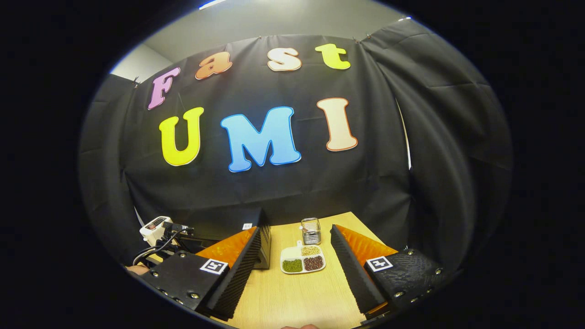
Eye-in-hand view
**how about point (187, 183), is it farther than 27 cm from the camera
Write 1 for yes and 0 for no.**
1

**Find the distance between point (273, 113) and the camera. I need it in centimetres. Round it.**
The camera is 59 cm from point (273, 113).

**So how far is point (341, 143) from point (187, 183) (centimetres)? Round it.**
I get 80 cm.

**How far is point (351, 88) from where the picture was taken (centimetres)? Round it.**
61 cm, roughly.

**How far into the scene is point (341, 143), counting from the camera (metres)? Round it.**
Roughly 0.65 m.

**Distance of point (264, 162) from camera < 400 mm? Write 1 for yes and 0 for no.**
0

